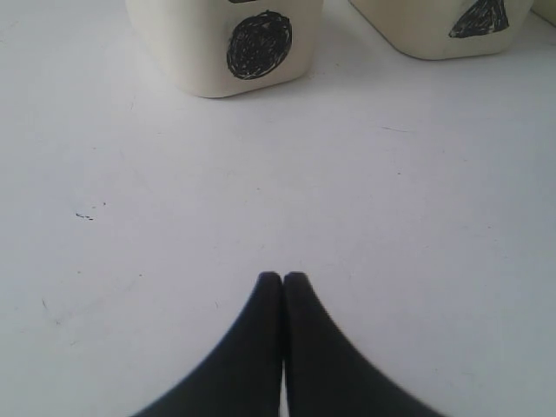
Q: How far is the surface at x=189, y=266 from me, looking through this camera?
A: 23.5 inches
B: 10.8 inches
A: B
Q: How far is the surface at x=423, y=66 from me, looking through this camera?
A: 36.3 inches
B: 19.3 inches
A: B
Q: How far is the surface at x=310, y=155 from me, looking through this camera?
A: 14.3 inches
B: 27.7 inches
C: 53.7 inches
D: 7.4 inches
A: A
Q: How far is the surface at x=298, y=101 from me, looking through this camera?
A: 31.4 inches
B: 4.8 inches
C: 16.7 inches
D: 8.9 inches
A: C
